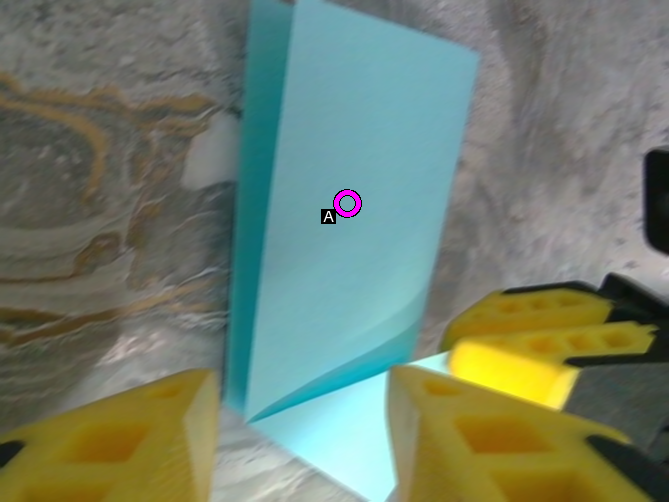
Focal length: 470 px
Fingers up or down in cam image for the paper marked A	up
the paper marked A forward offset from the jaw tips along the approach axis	5cm
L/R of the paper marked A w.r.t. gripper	right
